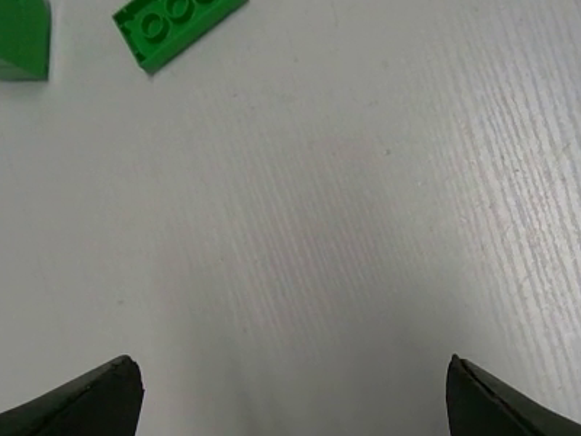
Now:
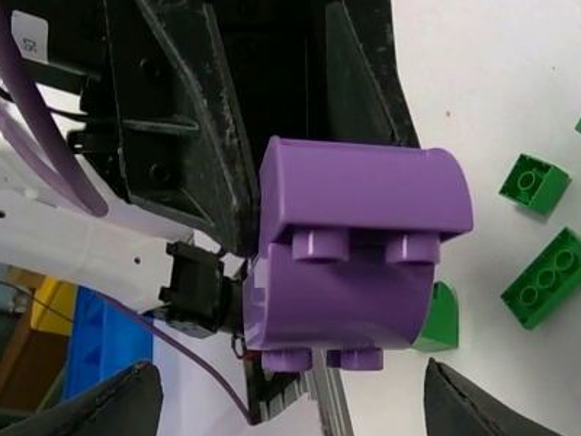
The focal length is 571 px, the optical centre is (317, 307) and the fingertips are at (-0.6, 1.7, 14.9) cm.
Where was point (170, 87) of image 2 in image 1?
out of view
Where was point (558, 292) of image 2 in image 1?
[188, 28]
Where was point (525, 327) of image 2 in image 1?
[142, 68]
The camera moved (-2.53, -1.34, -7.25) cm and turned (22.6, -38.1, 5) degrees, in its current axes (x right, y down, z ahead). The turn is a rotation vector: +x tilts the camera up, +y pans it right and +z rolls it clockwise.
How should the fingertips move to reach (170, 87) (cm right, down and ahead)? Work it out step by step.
Same point in image 1: out of view, so can't triangulate
Depth by eye ≈ 16.7 cm
Right of the camera = (x − centre x) × depth / focal length = (170 − 317) × 16.7 / 571 = -4.3 cm
Down from the camera = (y − centre y) × depth / focal length = (87 − 307) × 16.7 / 571 = -6.4 cm
From the fingertips = (right, down, depth) − fingertips = (-4.3, -6.4, 16.7) − (-0.6, 1.7, 14.9) = (-3.7, -8.1, 1.8) cm
Between the fingers? no
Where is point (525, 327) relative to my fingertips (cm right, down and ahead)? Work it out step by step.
Same point in image 1: (142, 68)
Lens distortion: small, but there's too little parallax to triangulate reliably
Depth by eye ≈ 37.2 cm
Right of the camera = (x − centre x) × depth / focal length = (525 − 317) × 37.2 / 571 = 13.6 cm
Down from the camera = (y − centre y) × depth / focal length = (327 − 307) × 37.2 / 571 = 1.3 cm
From the fingertips = (right, down, depth) − fingertips = (13.6, 1.3, 37.2) − (-0.6, 1.7, 14.9) = (14.2, -0.4, 22.3) cm
Between the fingers? no
